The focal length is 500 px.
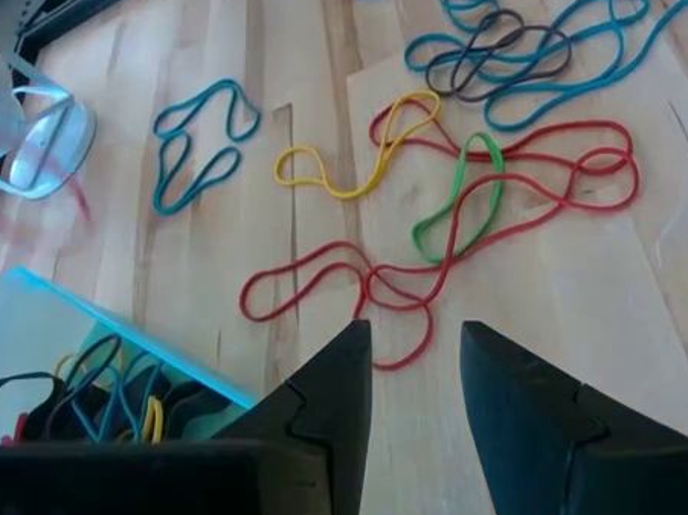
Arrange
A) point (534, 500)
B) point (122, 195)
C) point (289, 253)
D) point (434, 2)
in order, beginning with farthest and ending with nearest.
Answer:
point (122, 195)
point (434, 2)
point (289, 253)
point (534, 500)

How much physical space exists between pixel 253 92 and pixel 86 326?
209 millimetres

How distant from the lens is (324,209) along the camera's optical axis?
11.81 inches

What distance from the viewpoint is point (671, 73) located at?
0.229 metres

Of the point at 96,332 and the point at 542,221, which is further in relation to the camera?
the point at 96,332

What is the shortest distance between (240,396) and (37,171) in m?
0.345

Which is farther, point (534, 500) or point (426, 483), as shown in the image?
point (426, 483)

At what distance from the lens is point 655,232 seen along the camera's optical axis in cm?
20.5

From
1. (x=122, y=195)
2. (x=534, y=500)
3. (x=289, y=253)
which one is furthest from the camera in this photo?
(x=122, y=195)

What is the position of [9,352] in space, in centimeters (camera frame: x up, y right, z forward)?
(-6.1, -21.5, 32.8)

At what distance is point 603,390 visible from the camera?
19.2 cm

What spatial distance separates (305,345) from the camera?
26.8 centimetres

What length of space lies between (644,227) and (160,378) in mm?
266

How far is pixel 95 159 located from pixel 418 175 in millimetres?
320

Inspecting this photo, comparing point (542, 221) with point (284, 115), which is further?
point (284, 115)

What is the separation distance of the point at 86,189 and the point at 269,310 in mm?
250

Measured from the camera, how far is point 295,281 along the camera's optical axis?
289 mm

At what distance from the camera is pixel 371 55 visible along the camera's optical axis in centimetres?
33.5

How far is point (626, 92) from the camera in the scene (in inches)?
9.31

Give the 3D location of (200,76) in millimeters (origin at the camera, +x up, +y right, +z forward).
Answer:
(154, -121, 426)

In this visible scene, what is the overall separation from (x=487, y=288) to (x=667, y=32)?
16.0 cm

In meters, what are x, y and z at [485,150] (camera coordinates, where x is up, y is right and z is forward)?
(0.058, 0.077, 0.263)

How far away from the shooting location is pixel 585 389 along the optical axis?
7.1 cm
